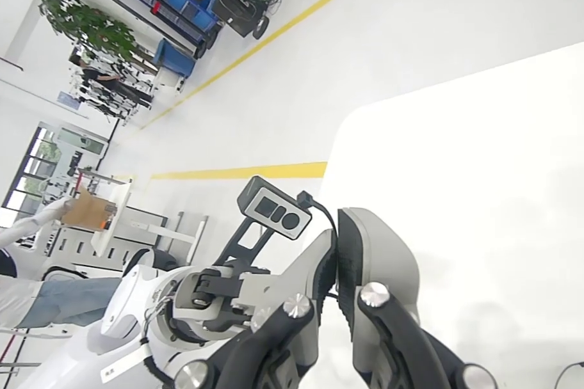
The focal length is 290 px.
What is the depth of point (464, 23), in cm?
132.7
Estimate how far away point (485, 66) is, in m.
1.174
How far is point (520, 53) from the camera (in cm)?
109.7
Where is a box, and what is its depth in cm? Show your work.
Position in the image: (89, 212)
Edges: (80, 228), (99, 197)
Size in the image = sqrt((99 - 80)^2 + (228 - 197)^2) = 36 px
True size: about 26.6 cm
Depth = focal length * true size / size in the image = 290 * 26.6 / 36 = 214.3 cm
